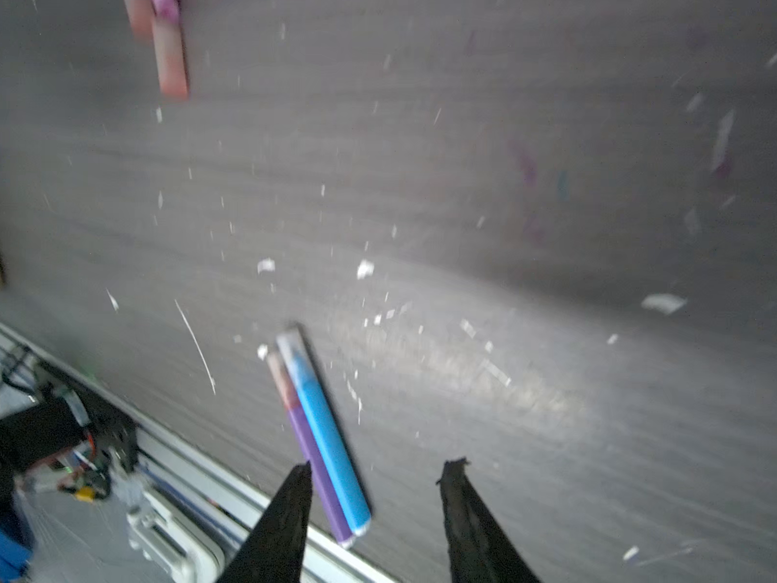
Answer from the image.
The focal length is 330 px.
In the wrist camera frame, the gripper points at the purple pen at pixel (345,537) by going down.
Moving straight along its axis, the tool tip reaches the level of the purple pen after 0.06 m.
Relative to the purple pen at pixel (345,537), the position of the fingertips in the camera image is higher.
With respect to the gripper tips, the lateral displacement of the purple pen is 0.02 m left.
